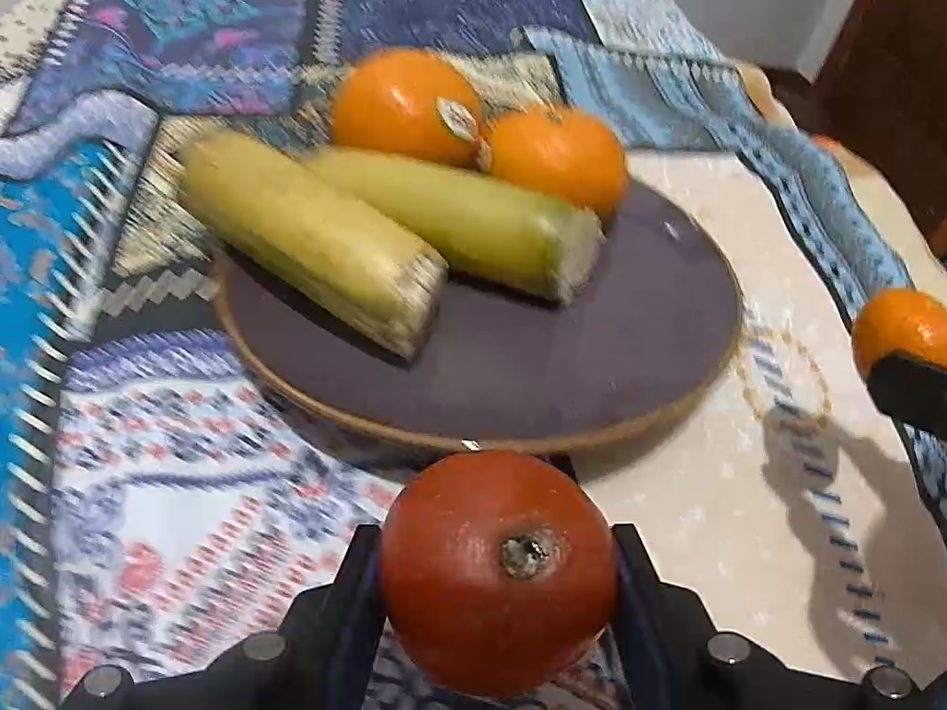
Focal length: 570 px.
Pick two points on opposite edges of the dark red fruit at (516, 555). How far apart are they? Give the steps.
Actual size ≈ 4.4 cm
Endpoints: (395, 633), (594, 505)
Size in pixels = √((594 − 395)² + (633 − 505)²) = 237 px
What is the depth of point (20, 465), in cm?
13.5
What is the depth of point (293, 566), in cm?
14.6
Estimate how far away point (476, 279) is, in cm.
20.7
